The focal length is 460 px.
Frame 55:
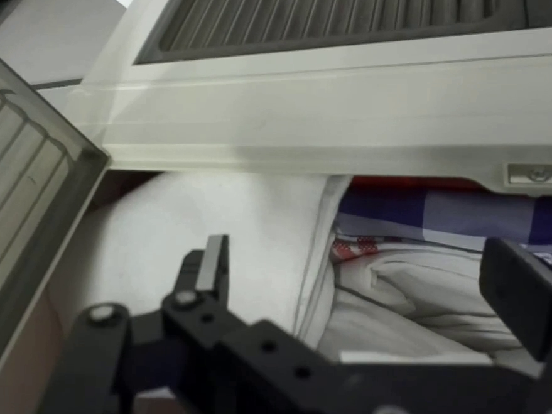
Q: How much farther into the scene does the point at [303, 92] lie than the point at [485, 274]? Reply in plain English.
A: Around 5 cm, I think.
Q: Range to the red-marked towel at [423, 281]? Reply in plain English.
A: Maybe 25 cm.
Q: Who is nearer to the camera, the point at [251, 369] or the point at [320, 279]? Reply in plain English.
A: The point at [251, 369] is nearer the lens.
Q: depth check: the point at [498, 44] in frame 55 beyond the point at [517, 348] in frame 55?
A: No
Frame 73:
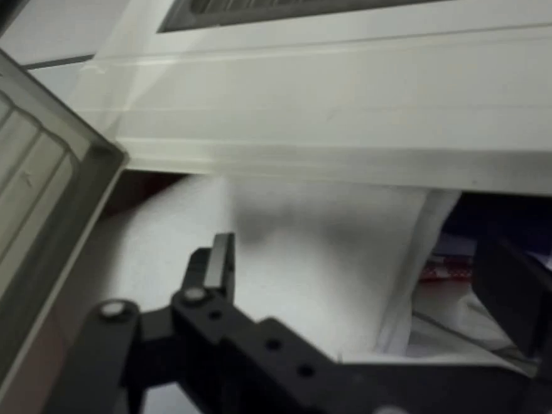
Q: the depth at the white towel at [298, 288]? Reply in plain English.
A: The white towel at [298, 288] sits about 17 cm away.
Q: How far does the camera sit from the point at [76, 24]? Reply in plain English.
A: Somewhere near 107 cm.
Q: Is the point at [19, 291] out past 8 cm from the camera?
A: Yes
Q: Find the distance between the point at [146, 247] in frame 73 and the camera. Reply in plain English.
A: It's roughly 19 cm from the lens.
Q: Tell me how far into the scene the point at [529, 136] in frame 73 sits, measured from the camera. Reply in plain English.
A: Depth: 12 cm.
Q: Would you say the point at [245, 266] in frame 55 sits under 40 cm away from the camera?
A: Yes
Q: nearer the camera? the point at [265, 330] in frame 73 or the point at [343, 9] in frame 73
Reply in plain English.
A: The point at [265, 330] in frame 73 is closer.
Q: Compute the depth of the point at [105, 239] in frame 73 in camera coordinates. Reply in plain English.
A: It's about 20 cm away.
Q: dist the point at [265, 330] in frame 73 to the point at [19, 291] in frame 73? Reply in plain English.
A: Roughly 10 cm.
